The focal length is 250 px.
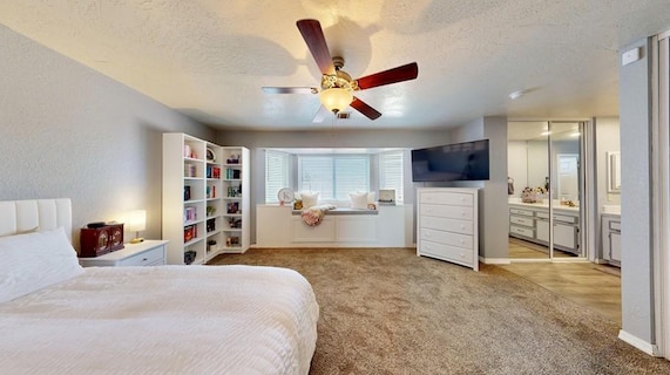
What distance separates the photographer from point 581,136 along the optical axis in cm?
399

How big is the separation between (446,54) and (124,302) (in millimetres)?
2641

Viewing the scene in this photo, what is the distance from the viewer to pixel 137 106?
109 inches

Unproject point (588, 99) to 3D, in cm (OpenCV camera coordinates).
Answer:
(302, -106, 305)

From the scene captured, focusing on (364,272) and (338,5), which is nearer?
(338,5)

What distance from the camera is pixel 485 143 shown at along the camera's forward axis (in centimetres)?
373

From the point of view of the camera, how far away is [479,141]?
3.79m

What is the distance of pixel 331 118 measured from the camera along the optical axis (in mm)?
3985

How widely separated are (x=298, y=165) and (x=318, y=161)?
0.45 meters

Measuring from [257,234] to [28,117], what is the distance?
344cm

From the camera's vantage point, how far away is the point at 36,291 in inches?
55.1

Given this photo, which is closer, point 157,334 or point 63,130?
point 157,334

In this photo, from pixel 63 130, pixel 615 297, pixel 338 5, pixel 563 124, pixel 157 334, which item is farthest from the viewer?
pixel 563 124

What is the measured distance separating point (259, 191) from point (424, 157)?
125 inches

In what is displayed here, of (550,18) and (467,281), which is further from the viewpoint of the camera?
(467,281)

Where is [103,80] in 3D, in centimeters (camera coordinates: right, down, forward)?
(-221, -103, 233)

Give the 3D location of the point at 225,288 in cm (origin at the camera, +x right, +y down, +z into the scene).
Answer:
(-62, 58, 142)

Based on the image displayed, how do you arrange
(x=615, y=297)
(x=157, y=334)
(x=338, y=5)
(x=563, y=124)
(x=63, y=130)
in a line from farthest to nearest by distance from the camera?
(x=563, y=124) → (x=615, y=297) → (x=63, y=130) → (x=338, y=5) → (x=157, y=334)

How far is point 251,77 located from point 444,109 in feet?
8.45

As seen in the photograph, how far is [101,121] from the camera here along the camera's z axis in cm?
233

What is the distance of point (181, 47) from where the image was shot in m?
1.85

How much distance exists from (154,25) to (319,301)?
2.67 m

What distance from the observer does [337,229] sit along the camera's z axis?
483 centimetres
